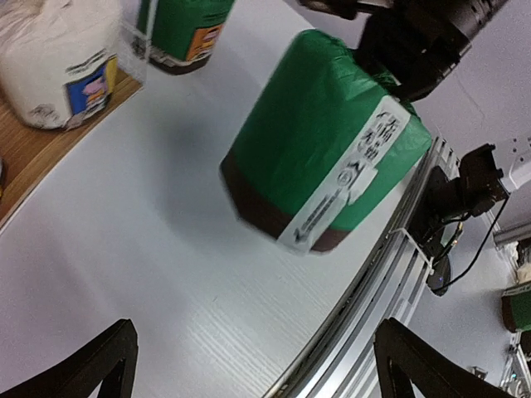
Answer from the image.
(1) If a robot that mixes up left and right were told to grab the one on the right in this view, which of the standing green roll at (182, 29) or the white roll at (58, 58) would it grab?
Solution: the white roll
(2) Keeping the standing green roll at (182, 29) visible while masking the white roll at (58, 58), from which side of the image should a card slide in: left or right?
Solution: left
